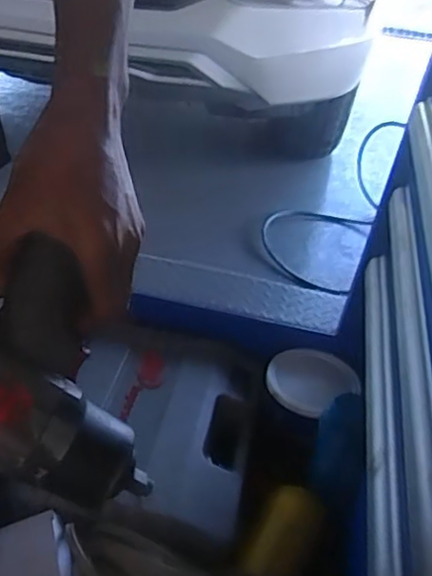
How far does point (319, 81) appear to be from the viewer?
1.74 metres

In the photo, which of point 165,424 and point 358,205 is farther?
point 358,205

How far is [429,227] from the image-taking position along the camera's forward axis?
416 mm

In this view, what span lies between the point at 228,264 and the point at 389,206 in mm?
1343

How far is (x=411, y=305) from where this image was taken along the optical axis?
0.46 m

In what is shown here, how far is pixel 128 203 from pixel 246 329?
0.40 meters

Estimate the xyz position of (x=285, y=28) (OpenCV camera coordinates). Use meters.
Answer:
(0.183, -0.703, 1.780)

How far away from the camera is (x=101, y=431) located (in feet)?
1.24

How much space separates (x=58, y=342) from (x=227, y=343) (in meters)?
0.38

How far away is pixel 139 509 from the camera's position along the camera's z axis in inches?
20.90

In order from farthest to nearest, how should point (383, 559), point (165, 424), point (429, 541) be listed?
point (165, 424) > point (383, 559) > point (429, 541)

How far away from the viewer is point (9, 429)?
347mm

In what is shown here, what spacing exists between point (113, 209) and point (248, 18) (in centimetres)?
157.3

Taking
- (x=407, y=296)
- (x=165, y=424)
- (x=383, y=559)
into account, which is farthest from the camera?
(x=165, y=424)

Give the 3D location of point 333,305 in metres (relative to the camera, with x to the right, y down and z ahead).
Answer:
(0.292, 0.048, 1.579)

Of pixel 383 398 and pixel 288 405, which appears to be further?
pixel 288 405

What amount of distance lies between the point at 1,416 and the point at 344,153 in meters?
2.15

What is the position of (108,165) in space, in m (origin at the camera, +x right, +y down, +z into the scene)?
(-0.068, -0.077, 0.388)

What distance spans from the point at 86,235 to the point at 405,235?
294 mm

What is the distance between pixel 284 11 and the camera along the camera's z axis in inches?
70.33

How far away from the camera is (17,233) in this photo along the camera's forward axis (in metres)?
0.38

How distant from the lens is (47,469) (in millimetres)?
357
